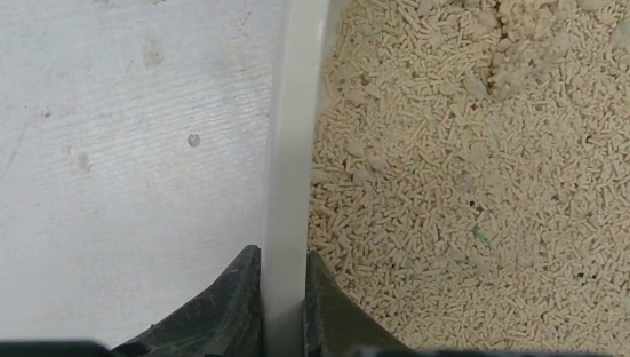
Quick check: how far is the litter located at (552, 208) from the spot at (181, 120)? They're about 7.1 inches apart.
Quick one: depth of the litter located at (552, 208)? Roughly 7.4 inches from the viewpoint.
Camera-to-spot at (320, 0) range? 4.1 inches.
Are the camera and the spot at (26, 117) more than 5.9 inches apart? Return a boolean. true
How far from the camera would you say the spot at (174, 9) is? 10.1 inches.
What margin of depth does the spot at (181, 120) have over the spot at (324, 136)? Approximately 3.4 inches.
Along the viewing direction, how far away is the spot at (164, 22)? About 10.1 inches.
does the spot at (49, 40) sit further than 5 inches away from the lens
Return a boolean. true
